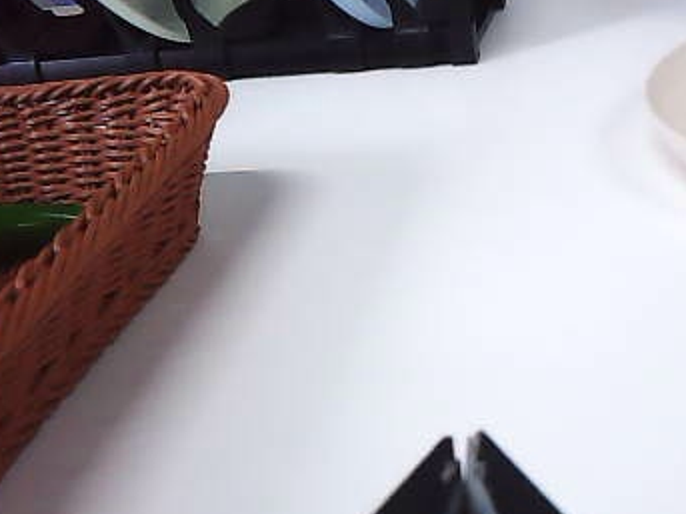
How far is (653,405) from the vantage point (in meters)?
0.275

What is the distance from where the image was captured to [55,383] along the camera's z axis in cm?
33.5

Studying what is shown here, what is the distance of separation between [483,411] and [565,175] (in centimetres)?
16.8

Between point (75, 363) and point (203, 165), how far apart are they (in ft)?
0.352

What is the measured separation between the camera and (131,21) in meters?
0.620

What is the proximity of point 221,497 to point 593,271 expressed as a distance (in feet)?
0.539

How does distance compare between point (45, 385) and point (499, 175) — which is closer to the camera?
point (45, 385)

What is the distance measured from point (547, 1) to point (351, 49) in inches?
6.35

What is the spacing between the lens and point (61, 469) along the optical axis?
31.8cm

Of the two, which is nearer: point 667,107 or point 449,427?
point 449,427

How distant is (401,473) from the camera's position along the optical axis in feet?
0.912

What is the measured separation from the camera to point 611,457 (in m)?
0.261

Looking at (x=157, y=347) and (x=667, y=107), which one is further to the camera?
(x=667, y=107)

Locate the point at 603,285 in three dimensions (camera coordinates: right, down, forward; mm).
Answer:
(100, 11, 338)

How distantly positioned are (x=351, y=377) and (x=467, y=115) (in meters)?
0.230

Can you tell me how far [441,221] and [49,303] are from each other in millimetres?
175

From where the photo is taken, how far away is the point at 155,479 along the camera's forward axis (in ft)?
0.995

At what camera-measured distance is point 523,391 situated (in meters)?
0.296

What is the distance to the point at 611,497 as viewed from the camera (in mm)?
248

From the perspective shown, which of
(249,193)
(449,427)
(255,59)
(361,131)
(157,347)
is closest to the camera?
(449,427)

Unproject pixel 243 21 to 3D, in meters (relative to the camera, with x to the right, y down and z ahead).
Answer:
(-0.069, -0.166, 0.657)

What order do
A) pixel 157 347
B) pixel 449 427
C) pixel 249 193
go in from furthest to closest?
pixel 249 193 → pixel 157 347 → pixel 449 427

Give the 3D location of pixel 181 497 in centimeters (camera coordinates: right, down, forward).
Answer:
(-5.1, 7.6, 29.3)
